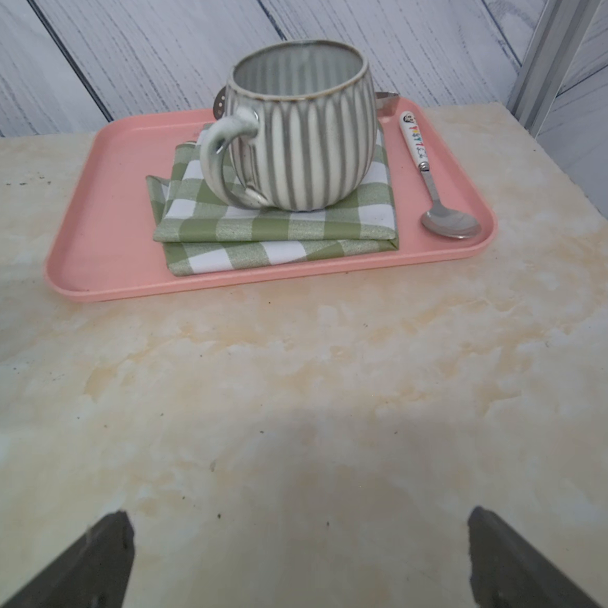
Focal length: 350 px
How far forward of the tool tip is the pink tray near (105, 262), along the tool axis? (Unit: centimetres) Answer in JSON.
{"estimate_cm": 17.2}
which direction should the robot hand go, and how much, to face the pink tray near (105, 262) straight on
(Unit: centimetres) Answer in JSON. Use signs: + is right and down.
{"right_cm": -13.9, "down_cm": -1.2}
In the end effector frame, what up/down move lines me up with the small patterned cup near (296, 128)? (Unit: centimetres) Answer in JSON. Positive means down.
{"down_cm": -9.0}
How far ahead of the fingertips is the small patterned cup near (296, 128), measured along the gripper's pointing direction? (Unit: centimetres) Answer in JSON.
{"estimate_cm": 15.3}
How far must I translate sideways so my jaws align with the small patterned cup near (296, 128)? (Unit: centimetres) Answer in JSON. Use signs: + is right.
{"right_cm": -0.5}
